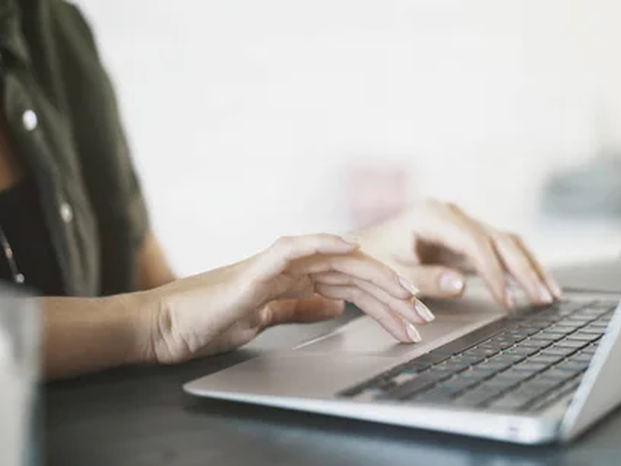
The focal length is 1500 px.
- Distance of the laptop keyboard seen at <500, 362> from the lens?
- 1059 millimeters.
